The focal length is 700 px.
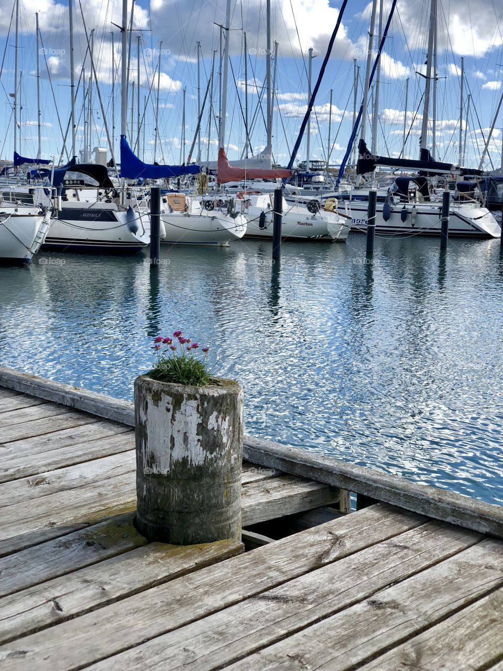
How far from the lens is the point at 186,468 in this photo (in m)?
2.88

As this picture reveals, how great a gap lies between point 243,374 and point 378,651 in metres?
7.11

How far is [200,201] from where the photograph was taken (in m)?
29.6

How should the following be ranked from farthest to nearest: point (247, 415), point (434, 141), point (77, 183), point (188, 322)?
point (434, 141), point (77, 183), point (188, 322), point (247, 415)

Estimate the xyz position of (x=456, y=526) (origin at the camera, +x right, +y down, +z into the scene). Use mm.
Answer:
(917, 852, 3135)

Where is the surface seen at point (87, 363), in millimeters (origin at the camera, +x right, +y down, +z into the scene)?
(-2308, 388, 9883)

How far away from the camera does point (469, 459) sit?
6574 mm

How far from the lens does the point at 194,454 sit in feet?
9.42

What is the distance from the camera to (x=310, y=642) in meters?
2.28

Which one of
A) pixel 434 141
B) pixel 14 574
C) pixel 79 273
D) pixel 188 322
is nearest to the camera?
pixel 14 574

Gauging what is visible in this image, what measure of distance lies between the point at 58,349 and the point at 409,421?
568 cm

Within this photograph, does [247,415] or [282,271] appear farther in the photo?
[282,271]

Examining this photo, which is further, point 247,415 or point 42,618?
point 247,415

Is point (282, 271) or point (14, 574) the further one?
point (282, 271)

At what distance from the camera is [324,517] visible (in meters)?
3.54

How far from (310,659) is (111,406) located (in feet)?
8.79

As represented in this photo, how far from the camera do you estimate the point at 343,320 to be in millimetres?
13664

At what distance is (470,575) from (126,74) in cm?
2402

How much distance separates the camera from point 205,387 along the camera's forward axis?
2887 mm

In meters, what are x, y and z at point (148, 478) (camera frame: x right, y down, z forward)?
(-0.43, 0.60, 2.94)

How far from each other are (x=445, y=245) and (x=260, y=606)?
92.5 feet

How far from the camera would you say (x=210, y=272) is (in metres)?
20.9

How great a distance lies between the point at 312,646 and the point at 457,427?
547 cm
